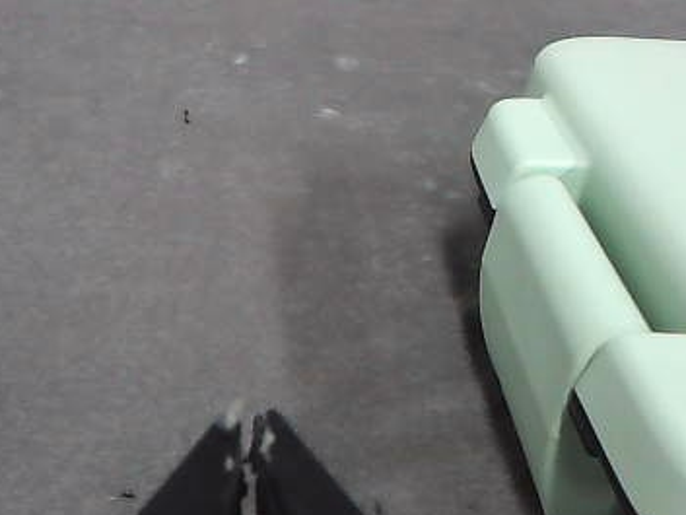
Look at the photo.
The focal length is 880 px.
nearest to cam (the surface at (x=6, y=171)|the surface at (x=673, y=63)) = The surface at (x=673, y=63)
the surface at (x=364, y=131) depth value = 0.450 meters
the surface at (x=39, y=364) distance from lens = 0.288 meters
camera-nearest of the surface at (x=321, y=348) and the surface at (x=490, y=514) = The surface at (x=490, y=514)
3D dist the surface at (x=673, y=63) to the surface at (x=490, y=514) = 0.170 meters
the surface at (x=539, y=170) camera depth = 0.278 meters
